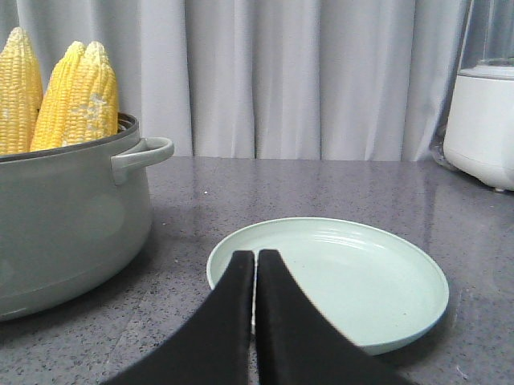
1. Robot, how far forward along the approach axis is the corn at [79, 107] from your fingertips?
27.6 centimetres
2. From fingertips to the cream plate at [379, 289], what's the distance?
25.6 centimetres
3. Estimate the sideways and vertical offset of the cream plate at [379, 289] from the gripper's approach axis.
right: 10.7 centimetres and down: 14.0 centimetres
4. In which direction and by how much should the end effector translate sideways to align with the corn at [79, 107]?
left: 16.4 centimetres
